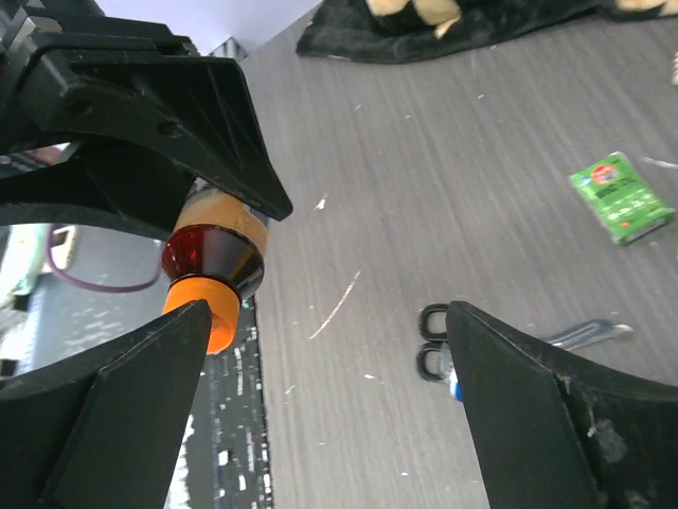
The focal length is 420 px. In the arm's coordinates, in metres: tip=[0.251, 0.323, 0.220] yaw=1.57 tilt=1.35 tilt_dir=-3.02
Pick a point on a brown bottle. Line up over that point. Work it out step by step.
Brown bottle: pixel (213, 255)
Going straight down, the gripper lands at: (463, 385)
Gap right in the picture ≈ -0.046 m
Gap up in the picture ≈ 0.027 m
Picture right, in the arm's axes = (cos(yaw), sin(yaw)) = (cos(1.57), sin(1.57)) = (0.001, 1.000)
Picture up, in the arm's axes = (-sin(yaw), cos(yaw)) = (-1.000, 0.001)
Move = gap right * picture right + gap up * picture up = -0.046 * (0.001, 1.000) + 0.027 * (-1.000, 0.001) = (-0.027, -0.046) m
New position = tip + move = (0.251, 0.323) + (-0.027, -0.046) = (0.224, 0.277) m
Length of the move = sqrt((-0.027)^2 + (-0.046)^2) = 0.053 m
Lined up to begin with (within 0.02 m)? 0.053 >= 0.02, so no
